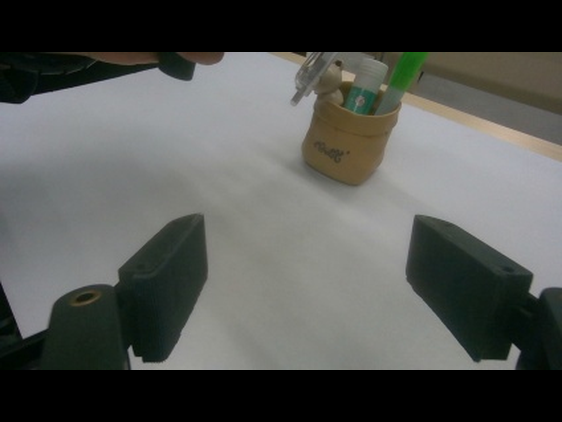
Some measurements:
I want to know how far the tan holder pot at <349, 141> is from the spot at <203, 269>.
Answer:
Roughly 204 mm.
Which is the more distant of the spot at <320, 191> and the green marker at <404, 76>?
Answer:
The spot at <320, 191>.
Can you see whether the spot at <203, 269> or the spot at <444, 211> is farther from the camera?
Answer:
The spot at <444, 211>.
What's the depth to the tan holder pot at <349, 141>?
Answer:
Roughly 260 mm.
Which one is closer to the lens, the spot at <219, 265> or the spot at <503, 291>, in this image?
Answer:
The spot at <503, 291>.
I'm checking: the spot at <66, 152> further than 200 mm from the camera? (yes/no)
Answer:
Yes.
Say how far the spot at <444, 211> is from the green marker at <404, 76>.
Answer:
Roughly 129 mm.
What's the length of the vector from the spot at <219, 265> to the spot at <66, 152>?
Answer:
Roughly 234 mm.
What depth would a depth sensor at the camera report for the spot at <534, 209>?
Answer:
Roughly 281 mm.
